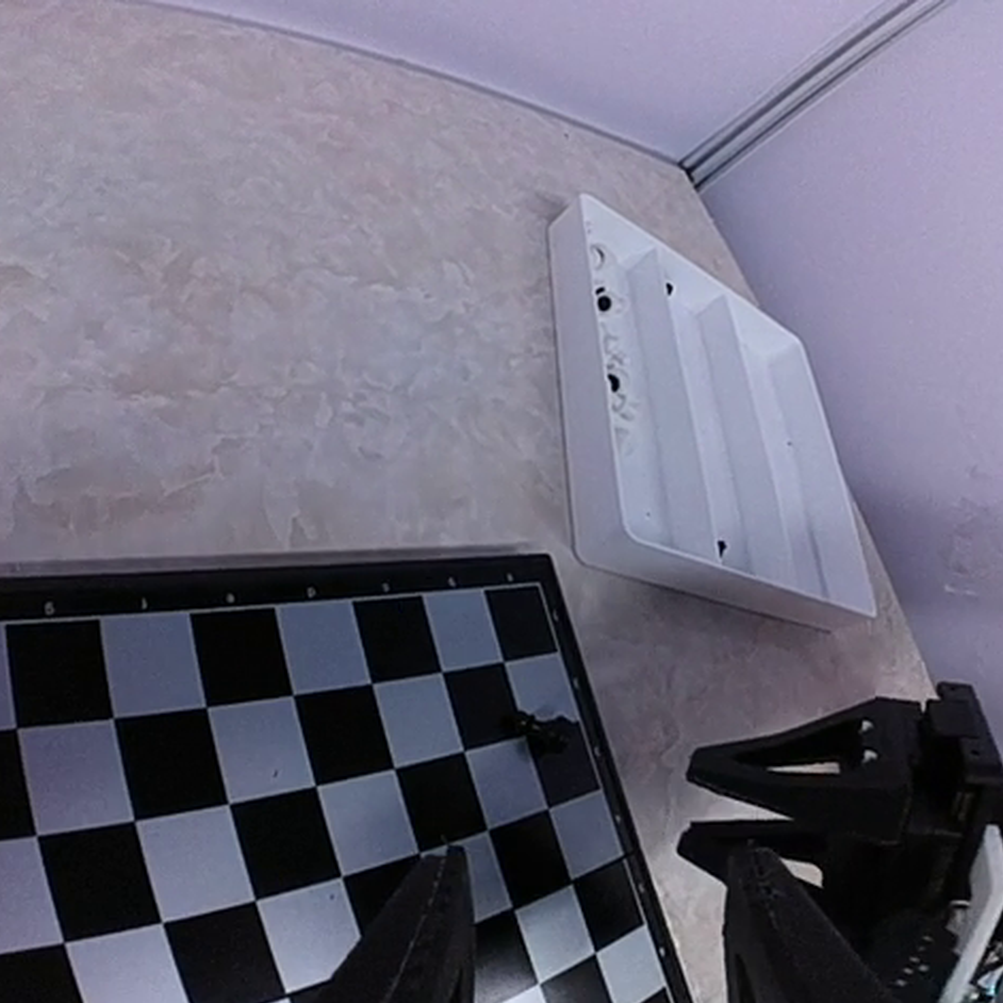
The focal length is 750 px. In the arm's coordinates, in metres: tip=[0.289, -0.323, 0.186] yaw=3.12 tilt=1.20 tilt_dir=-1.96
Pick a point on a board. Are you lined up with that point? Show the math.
Board: pixel (182, 778)
Spot straight below the gripper: (244, 903)
Offset right in the picture ~ -0.025 m
Offset up in the picture ~ 0.034 m
Picture right, in the arm's axes = (cos(yaw), sin(yaw)) = (cos(3.12), sin(3.12)) = (-1.000, 0.022)
Picture up, in the arm's axes = (-sin(yaw), cos(yaw)) = (-0.022, -1.000)
Move = offset right * picture right + offset up * picture up = -0.025 * (-1.000, 0.022) + 0.034 * (-0.022, -1.000) = (0.024, -0.035) m
Target = tip + move = (0.289, -0.323) + (0.024, -0.035) = (0.313, -0.358) m
Distance to move = sqrt(0.024**2 + (-0.035)**2) = 0.042 m
Lined up (within 0.02 m)? 0.042 >= 0.02, so no
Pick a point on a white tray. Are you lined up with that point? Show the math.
White tray: pixel (654, 403)
Spot straight below the gripper: (244, 903)
Offset right in the picture ~ 0.208 m
Offset up in the picture ~ 0.322 m
Picture right, in the arm's axes = (cos(yaw), sin(yaw)) = (cos(3.12), sin(3.12)) = (-1.000, 0.022)
Picture up, in the arm's axes = (-sin(yaw), cos(yaw)) = (-0.022, -1.000)
Move = offset right * picture right + offset up * picture up = 0.208 * (-1.000, 0.022) + 0.322 * (-0.022, -1.000) = (-0.215, -0.317) m
Target = tip + move = (0.289, -0.323) + (-0.215, -0.317) = (0.074, -0.640) m
Distance to move = sqrt((-0.215)**2 + (-0.317)**2) = 0.383 m
Lined up (within 0.02 m)? 0.383 >= 0.02, so no
